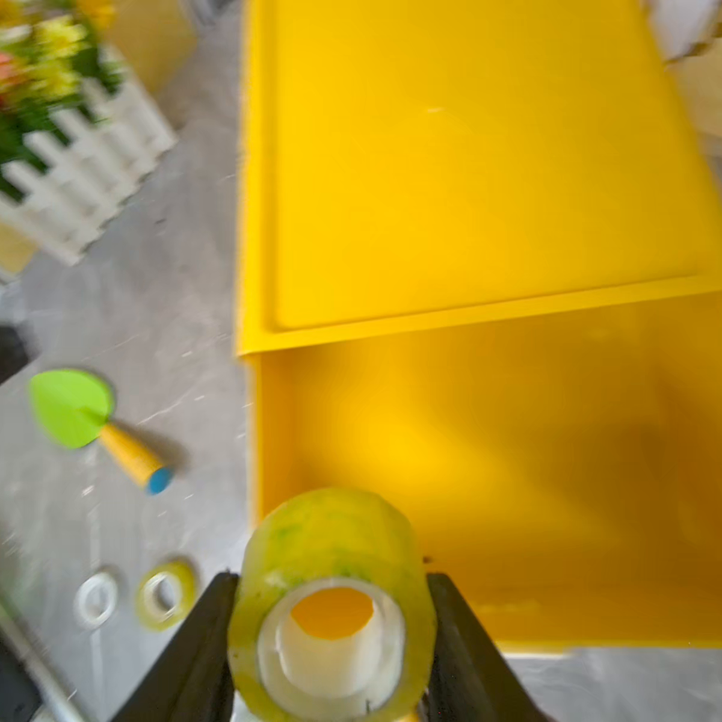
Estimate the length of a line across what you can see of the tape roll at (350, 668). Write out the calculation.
Real span ~ 3.7 cm
Edges: (234, 605), (432, 605)
Apparent span = 432 - 234 = 198 px
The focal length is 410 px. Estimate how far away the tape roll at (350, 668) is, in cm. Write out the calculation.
Depth = focal length * real span / apparent span = 410 * 3.7 / 198 = 7.7 cm
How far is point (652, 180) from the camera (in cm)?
15.4
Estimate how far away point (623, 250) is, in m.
0.149
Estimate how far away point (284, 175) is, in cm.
18.9
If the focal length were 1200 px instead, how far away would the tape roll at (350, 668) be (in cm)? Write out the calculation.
Depth = focal length * real span / apparent span = 1200 * 3.7 / 198 = 22.4 cm
